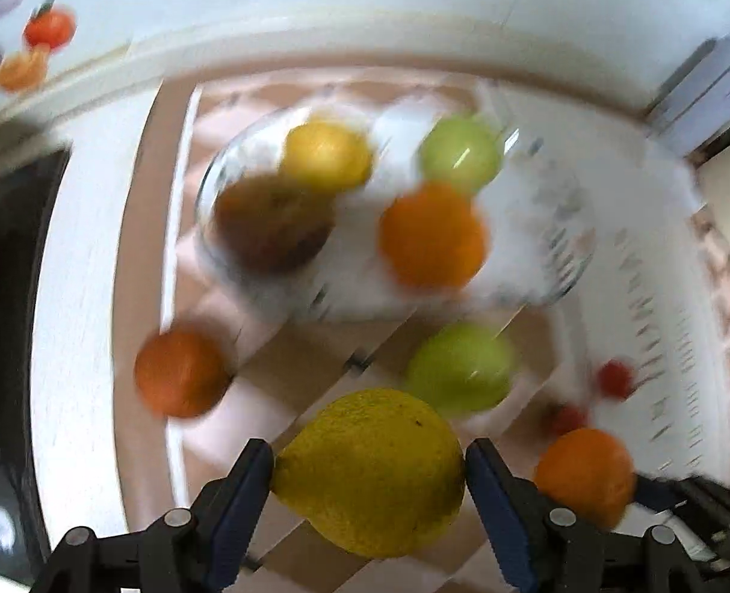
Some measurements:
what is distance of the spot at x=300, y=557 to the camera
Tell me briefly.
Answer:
Close to 184 mm.
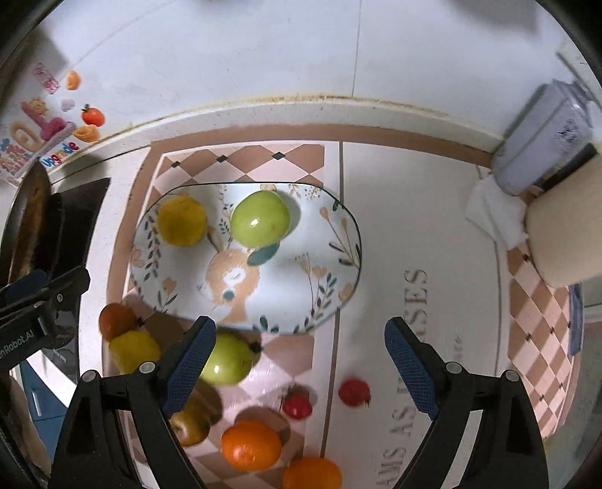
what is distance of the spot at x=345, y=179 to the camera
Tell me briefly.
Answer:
Close to 274 mm.
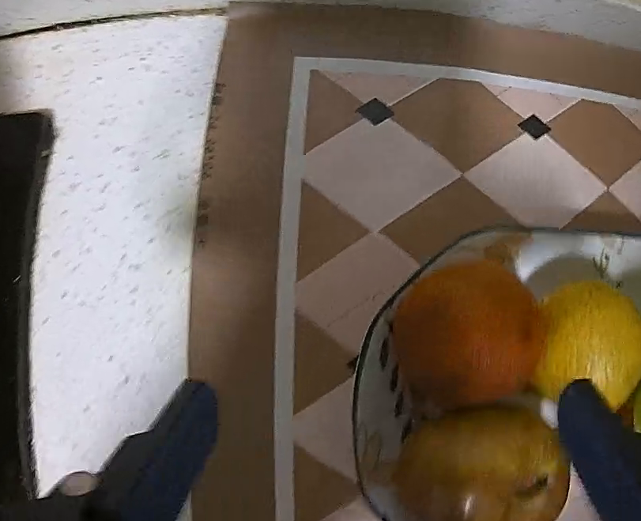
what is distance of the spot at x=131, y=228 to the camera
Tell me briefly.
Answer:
Close to 220 mm.
